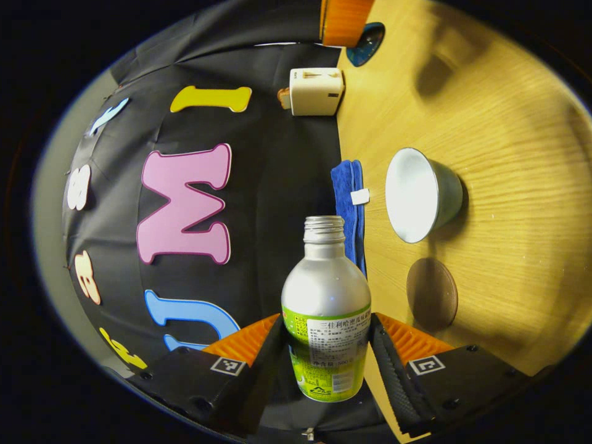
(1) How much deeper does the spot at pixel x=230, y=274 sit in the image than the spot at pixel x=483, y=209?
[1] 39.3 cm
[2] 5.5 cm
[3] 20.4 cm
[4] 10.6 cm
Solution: 1
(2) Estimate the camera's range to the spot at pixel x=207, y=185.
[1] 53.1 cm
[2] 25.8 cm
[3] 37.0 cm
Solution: 1
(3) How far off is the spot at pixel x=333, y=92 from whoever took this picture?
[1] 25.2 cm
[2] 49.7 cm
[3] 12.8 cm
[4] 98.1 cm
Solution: 2
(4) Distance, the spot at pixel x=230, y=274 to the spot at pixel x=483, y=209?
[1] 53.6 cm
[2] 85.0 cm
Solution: 1
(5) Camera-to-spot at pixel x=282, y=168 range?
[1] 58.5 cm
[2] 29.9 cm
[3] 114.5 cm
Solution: 1
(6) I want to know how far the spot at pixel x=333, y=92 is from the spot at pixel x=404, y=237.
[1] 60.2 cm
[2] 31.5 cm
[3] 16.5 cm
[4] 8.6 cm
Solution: 1
